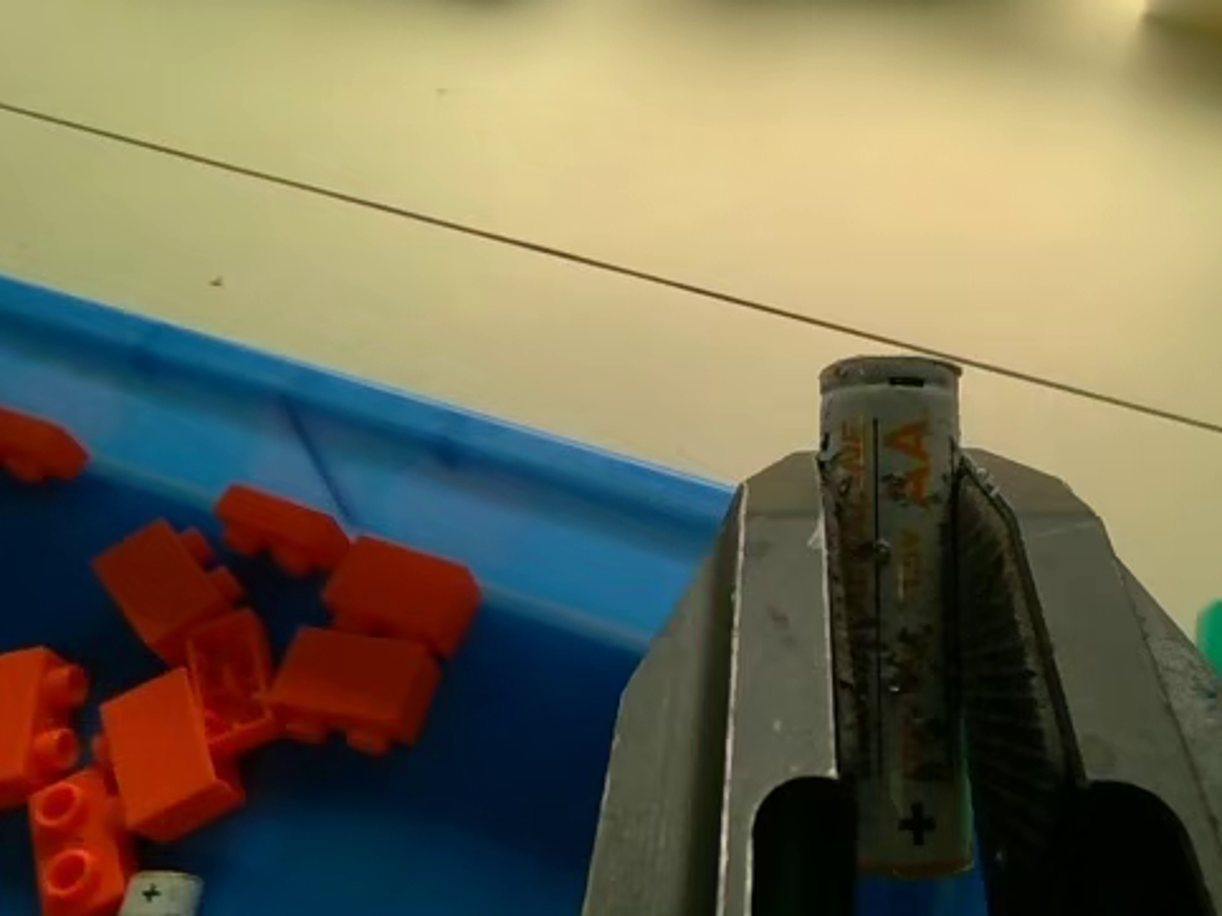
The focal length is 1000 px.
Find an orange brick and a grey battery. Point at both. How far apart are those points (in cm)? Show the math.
Orange brick: pixel (21, 694), depth ≈ 20.8 cm
Grey battery: pixel (886, 454), depth ≈ 9.0 cm
Offset in the image plane ≈ 17.5 cm
Depth offset = 20.8 − 9.0 = 11.8 cm
Distance = √(offset in the image plane² + depth offset²) = √(17.5² + 11.8²) = 21.1 cm
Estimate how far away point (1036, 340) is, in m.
0.305
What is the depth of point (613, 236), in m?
0.326
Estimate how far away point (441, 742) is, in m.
0.214
